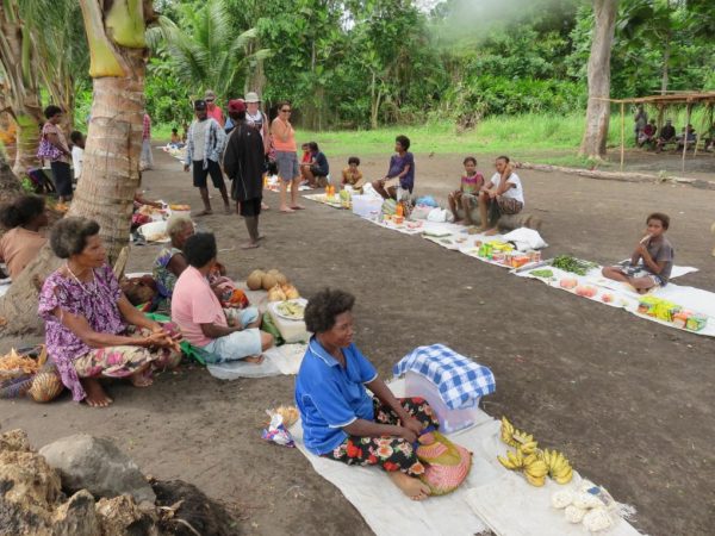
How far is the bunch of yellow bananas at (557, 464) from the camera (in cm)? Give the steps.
Endpoints: (553, 449), (564, 484)
Physical size ≈ 20.3 cm
Size in the image = √((564 - 553)² + (484 - 449)²) = 37 px
Focal length ≈ 520 px
Distance from the camera = focal length × physical size / size in the image = 520 × 20.3 / 37 = 285.3 cm
